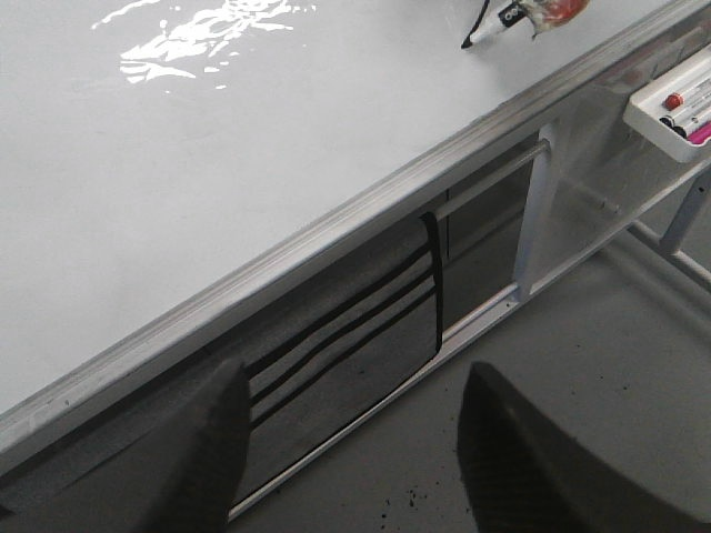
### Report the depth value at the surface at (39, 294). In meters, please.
~0.29 meters

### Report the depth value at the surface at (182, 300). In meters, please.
~0.32 meters

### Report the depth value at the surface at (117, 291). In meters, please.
~0.30 meters

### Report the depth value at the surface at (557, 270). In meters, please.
~0.77 meters

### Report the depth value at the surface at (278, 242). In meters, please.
~0.34 meters

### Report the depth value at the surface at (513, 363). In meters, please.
~1.15 meters

